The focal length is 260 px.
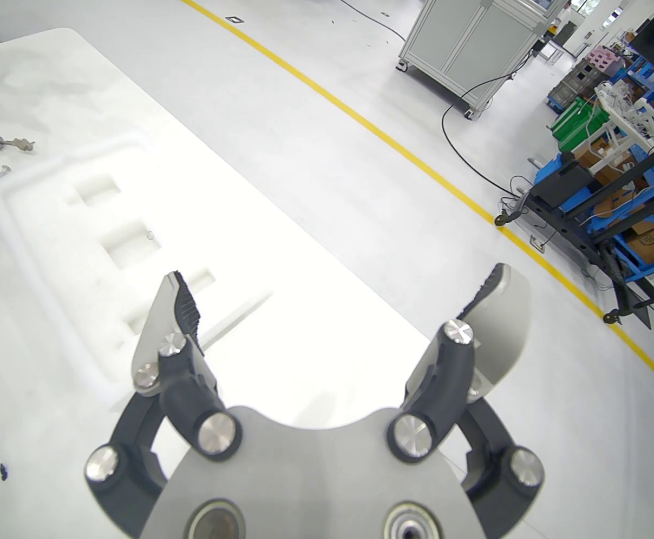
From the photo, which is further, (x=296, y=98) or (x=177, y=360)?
(x=296, y=98)

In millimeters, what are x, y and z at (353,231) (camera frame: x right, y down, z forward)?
(115, -184, 1266)

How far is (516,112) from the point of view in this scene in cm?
313.1

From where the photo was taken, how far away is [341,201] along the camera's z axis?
4.385 feet

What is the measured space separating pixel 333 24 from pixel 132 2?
1.84 metres

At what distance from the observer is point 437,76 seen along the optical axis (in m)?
2.33

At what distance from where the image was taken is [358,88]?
1992mm

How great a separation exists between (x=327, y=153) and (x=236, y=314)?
1.40m

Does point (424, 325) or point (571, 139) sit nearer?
point (424, 325)

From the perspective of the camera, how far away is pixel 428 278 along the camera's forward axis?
128.1 centimetres

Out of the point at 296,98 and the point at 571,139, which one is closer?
the point at 296,98

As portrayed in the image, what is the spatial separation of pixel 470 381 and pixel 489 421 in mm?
18

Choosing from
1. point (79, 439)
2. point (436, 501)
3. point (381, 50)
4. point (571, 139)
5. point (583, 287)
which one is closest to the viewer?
point (436, 501)

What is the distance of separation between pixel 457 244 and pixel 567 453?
1091 millimetres

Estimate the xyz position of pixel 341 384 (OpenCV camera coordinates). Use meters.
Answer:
(0.015, 0.145, 0.329)

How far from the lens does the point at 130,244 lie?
0.967 feet

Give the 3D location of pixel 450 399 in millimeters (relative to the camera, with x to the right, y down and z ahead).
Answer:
(32, 34, 67)

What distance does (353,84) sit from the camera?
6.585 feet

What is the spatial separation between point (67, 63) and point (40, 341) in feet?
1.73

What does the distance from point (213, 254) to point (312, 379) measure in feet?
0.64

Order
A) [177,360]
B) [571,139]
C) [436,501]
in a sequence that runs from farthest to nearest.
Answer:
1. [571,139]
2. [177,360]
3. [436,501]

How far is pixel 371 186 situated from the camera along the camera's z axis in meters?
1.46

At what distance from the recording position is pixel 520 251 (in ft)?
5.42
